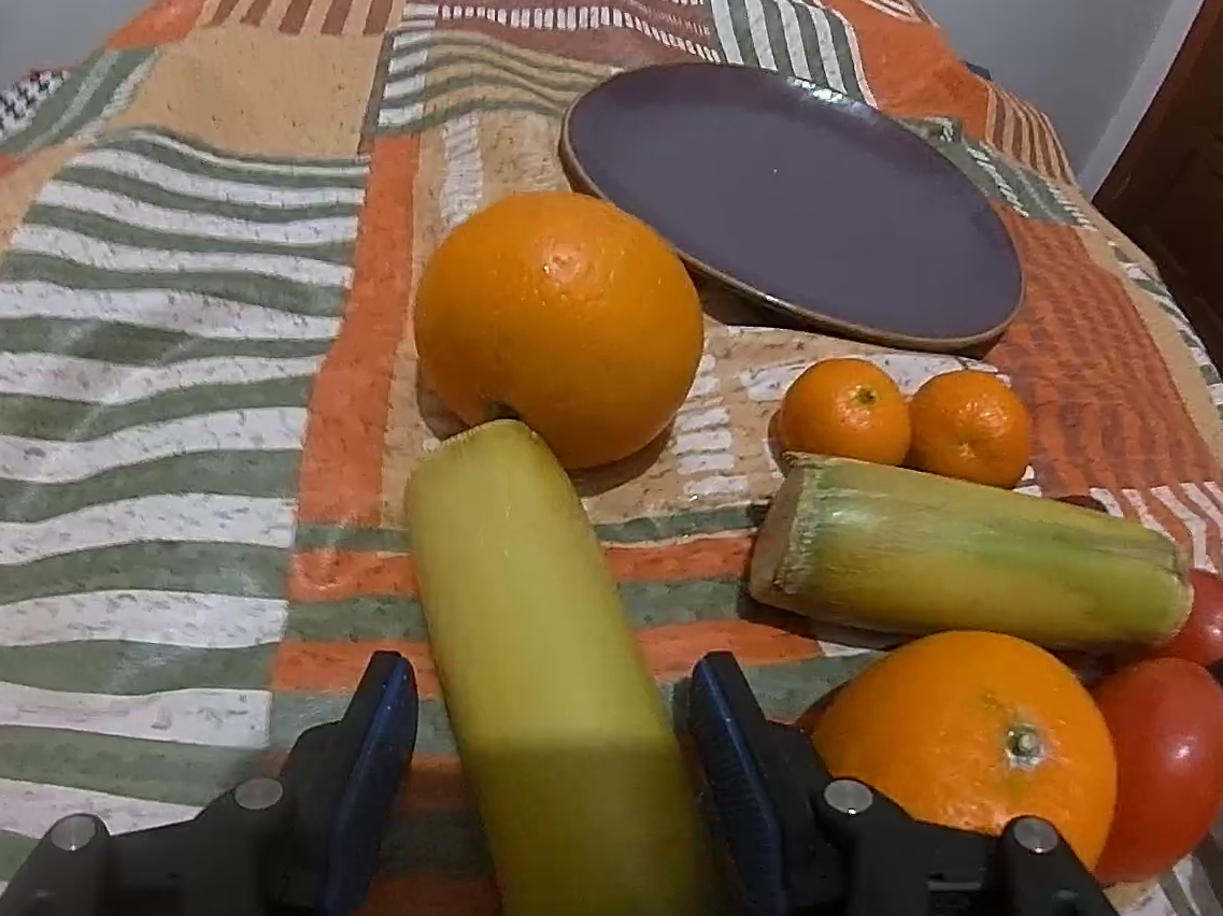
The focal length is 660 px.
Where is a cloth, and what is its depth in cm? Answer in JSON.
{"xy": [103, 430], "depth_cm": 15.2}
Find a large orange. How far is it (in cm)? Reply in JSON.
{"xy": [552, 313], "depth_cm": 12.6}
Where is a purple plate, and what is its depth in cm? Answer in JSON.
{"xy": [784, 187], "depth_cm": 22.9}
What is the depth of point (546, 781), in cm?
9.3
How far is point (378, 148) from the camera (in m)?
0.240
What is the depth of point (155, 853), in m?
0.063
